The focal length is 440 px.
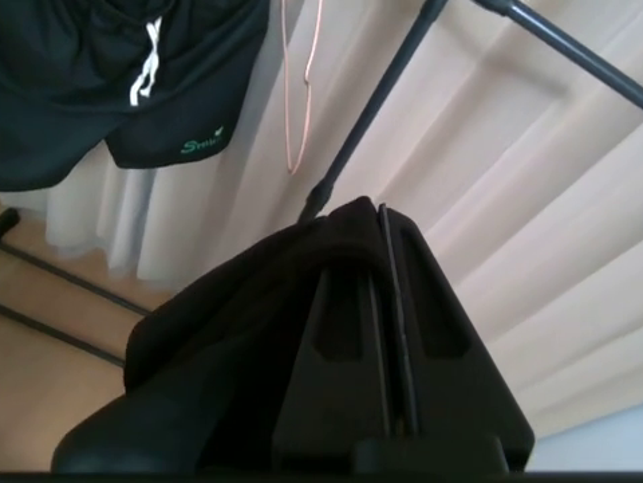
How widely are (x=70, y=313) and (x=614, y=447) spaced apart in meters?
1.554

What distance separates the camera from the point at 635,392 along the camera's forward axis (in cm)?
110.1

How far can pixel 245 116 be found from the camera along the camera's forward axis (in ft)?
2.983

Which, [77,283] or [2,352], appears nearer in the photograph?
[2,352]

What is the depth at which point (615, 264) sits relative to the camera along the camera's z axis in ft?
2.877

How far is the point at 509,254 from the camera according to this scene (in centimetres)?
94.6

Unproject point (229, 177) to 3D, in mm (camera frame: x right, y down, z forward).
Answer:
(-211, -148, 1026)

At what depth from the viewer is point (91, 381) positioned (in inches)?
46.90

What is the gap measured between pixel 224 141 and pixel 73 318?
2.434 ft

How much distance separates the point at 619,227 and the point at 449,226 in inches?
12.84

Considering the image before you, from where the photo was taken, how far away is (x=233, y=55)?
748mm

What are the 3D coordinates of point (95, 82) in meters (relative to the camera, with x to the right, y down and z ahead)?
(-0.337, -0.238, 0.665)

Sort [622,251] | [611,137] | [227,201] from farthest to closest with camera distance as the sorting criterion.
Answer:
1. [227,201]
2. [622,251]
3. [611,137]

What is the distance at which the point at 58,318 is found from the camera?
4.110 ft

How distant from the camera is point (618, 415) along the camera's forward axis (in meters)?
1.159

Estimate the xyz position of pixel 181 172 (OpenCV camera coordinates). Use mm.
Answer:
(-330, -163, 1048)

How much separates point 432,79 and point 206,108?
0.417 meters

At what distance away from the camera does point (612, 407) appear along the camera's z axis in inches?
45.79

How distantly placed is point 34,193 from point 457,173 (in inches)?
47.49

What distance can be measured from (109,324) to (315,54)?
987mm

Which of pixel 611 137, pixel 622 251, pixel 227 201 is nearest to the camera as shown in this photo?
pixel 611 137

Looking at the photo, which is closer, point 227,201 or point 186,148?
point 186,148
